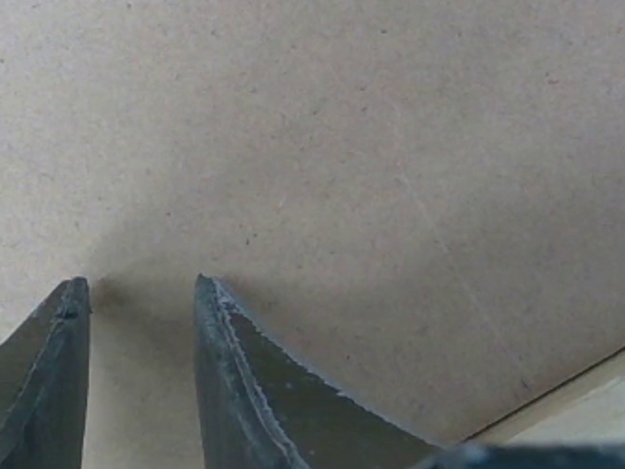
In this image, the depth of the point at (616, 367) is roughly 6.1in.
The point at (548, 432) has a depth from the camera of 6.1in.
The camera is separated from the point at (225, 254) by 5.9in.
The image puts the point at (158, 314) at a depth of 6.0in.
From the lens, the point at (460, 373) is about 6.2in away.
